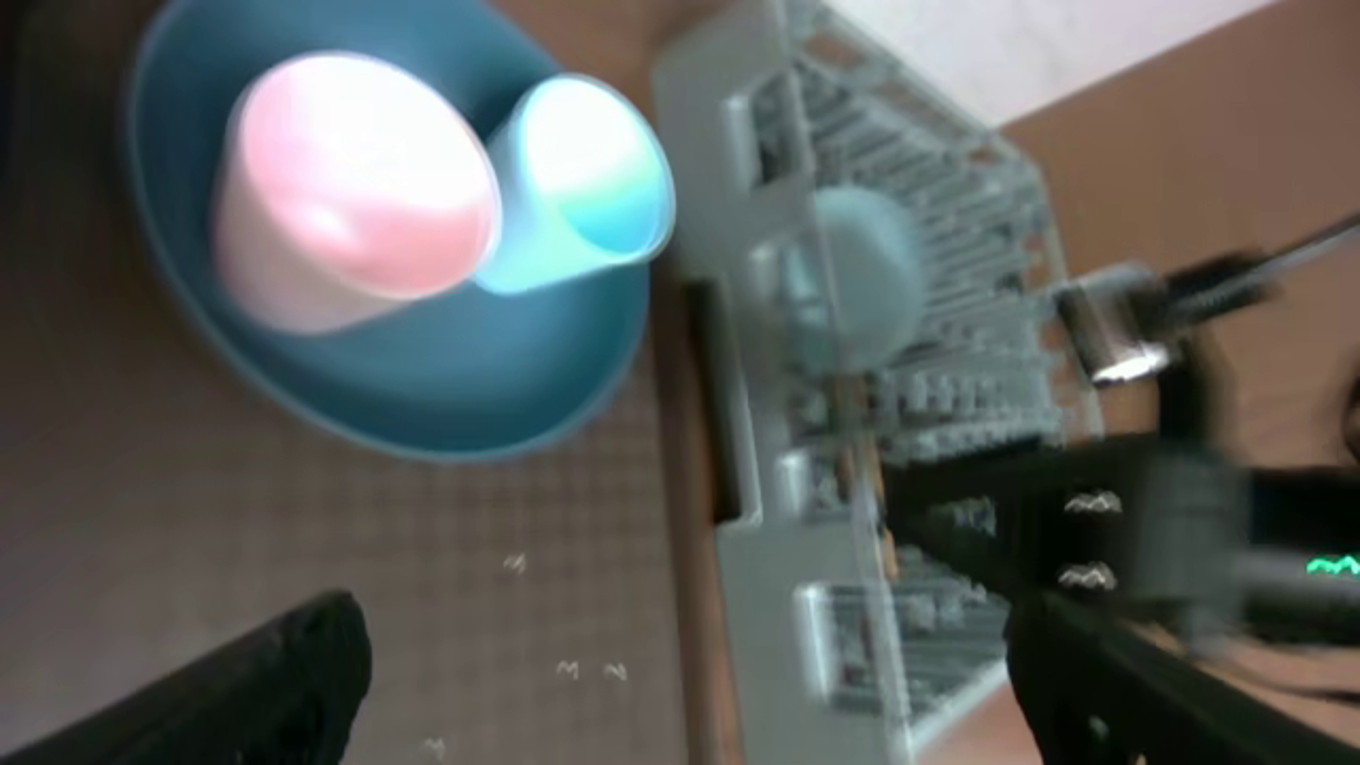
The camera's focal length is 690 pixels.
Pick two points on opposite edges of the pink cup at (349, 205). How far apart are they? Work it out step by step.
Actual size ≈ 7.6 cm
Edge pixels: (297, 57), (388, 312)
Size in pixels = sqrt((388 - 297)^2 + (312 - 57)^2) = 271 px
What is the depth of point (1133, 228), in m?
0.817
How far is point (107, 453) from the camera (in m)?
0.214
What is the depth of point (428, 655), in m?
0.273
